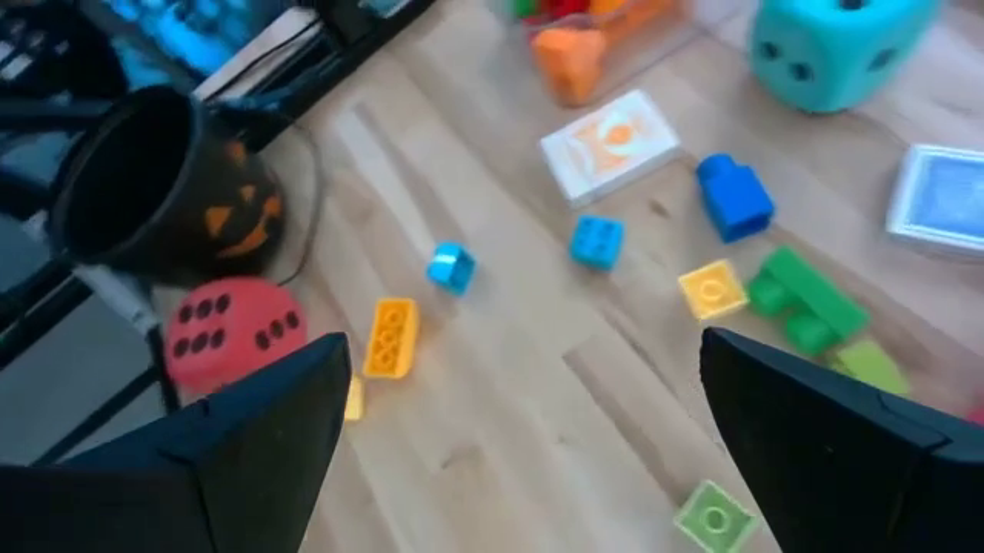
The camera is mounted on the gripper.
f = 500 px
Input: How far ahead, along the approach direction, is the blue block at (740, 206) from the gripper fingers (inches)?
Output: The blue block at (740, 206): 9.0 inches.
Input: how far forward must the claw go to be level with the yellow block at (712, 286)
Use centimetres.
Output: Around 20.9 centimetres to go.
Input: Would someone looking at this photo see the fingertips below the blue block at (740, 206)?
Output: Yes.
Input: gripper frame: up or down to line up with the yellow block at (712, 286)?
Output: Move down.
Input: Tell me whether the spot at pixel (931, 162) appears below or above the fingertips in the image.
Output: The spot at pixel (931, 162) appears above the fingertips in the image.
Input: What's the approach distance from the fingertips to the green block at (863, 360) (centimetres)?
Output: 14.6 centimetres ahead.
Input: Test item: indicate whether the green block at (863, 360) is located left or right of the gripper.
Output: From what I can see, right.
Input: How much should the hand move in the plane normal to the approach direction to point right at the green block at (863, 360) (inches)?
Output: It's 7.8 inches to the right and 3.4 inches down in the gripper's frame.
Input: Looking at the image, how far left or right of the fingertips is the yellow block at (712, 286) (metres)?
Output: Probably 0.136 metres to the right.
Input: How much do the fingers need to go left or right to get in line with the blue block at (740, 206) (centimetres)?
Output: Approximately 15.5 centimetres to the right.
